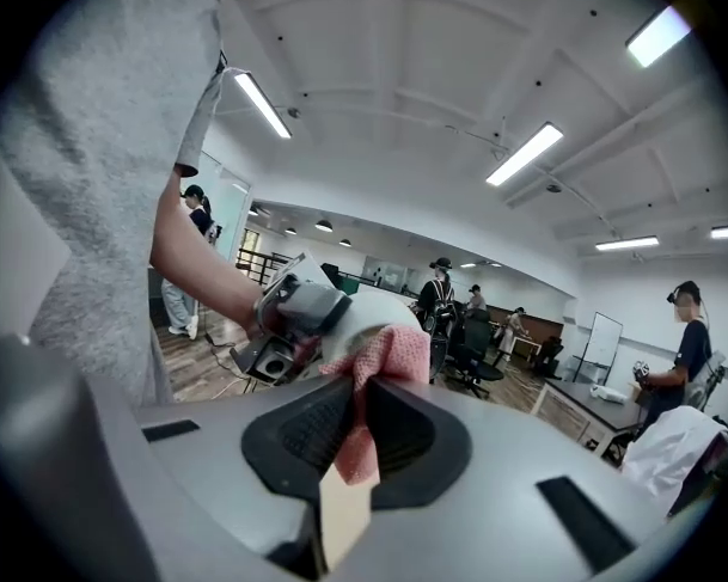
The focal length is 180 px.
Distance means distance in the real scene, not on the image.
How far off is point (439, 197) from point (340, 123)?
2.345 meters

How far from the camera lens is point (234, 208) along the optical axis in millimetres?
3363

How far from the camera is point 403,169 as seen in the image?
3.100 meters

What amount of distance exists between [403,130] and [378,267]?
3222 mm

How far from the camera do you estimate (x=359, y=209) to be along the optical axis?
3326 mm

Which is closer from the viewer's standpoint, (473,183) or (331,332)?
(331,332)

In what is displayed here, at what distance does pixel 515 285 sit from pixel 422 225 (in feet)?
11.710

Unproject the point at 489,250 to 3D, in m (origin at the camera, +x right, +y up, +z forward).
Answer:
(2.478, 0.792, 3.095)

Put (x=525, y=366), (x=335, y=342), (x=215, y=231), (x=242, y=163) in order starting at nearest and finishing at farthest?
(x=335, y=342)
(x=215, y=231)
(x=242, y=163)
(x=525, y=366)

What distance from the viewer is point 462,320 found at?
8.072 feet

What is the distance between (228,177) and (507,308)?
302.00 inches

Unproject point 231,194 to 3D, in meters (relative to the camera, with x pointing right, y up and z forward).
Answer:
(-2.884, 2.084, 3.109)

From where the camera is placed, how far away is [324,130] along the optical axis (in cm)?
282.1

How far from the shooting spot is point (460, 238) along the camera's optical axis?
315.3cm

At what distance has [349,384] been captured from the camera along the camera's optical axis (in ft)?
0.324

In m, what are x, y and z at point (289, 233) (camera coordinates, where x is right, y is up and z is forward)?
(-2.266, 1.746, 5.146)

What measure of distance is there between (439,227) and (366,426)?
3.637 metres

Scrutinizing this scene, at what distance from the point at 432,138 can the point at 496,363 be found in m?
3.666

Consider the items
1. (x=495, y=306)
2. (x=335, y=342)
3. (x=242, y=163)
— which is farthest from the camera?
(x=495, y=306)

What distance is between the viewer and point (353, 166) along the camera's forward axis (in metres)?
3.219

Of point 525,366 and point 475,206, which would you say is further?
point 525,366

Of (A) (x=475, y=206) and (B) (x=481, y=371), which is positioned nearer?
(B) (x=481, y=371)

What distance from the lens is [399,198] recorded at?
3.203 metres
